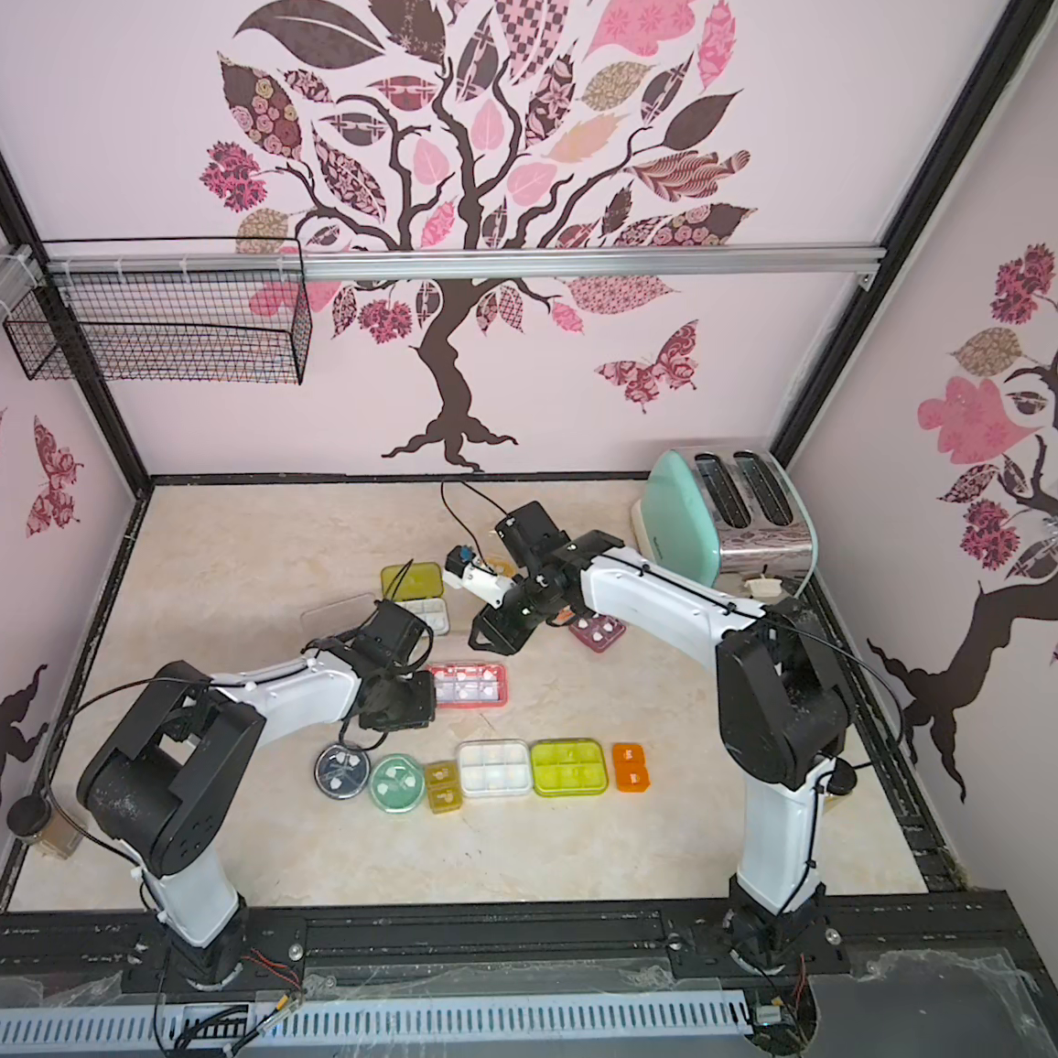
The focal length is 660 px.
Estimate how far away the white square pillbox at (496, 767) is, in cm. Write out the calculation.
Endpoints: (459, 767), (532, 767)
True size ≈ 9.6 cm
Size in the image = 532 - 459 = 73 px
Distance from the camera = focal length · true size / size in the image = 660 · 9.6 / 73 = 86.8 cm
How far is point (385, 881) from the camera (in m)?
0.805
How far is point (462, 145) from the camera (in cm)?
84.6
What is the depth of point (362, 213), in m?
0.913
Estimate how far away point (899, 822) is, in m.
0.855
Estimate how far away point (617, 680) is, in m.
0.977
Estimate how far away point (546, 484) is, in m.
1.233
